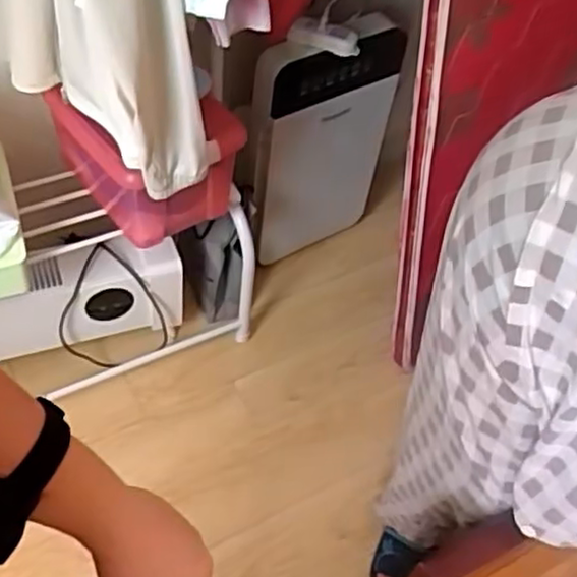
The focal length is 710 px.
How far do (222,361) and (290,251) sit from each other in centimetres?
36.4

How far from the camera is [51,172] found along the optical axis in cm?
129.3

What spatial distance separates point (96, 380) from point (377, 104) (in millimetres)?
833

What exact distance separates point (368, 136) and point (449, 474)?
3.024ft

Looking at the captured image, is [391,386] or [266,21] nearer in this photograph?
[266,21]

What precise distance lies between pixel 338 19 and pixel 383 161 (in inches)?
25.89

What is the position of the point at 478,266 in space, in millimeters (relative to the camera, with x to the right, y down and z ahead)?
(183, -21, 701)

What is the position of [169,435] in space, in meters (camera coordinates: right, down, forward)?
(-0.240, 0.295, 1.409)

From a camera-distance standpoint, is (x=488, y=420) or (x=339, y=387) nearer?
(x=488, y=420)

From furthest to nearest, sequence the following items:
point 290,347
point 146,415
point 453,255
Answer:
point 290,347 → point 146,415 → point 453,255

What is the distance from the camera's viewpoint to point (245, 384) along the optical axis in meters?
1.499

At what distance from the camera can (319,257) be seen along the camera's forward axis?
1744mm

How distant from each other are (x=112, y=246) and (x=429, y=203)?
23.31 inches

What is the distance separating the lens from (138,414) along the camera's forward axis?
1.425 meters

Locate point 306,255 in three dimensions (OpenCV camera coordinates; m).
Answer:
(0.043, -0.079, 1.759)

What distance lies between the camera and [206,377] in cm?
149.4

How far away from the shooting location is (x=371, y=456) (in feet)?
4.614

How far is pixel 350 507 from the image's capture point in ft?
4.404

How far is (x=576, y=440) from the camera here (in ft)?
2.400

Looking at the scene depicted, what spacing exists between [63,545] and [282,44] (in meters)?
0.998

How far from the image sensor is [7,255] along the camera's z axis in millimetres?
1068

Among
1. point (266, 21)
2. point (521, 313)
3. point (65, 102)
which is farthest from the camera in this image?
point (65, 102)

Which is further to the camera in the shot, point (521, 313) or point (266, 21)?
point (266, 21)
